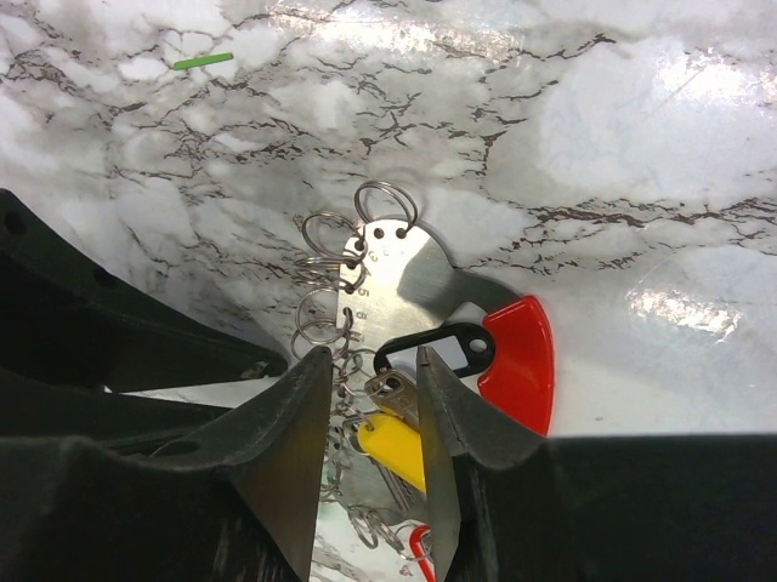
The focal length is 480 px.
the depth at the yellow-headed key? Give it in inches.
7.9 inches.
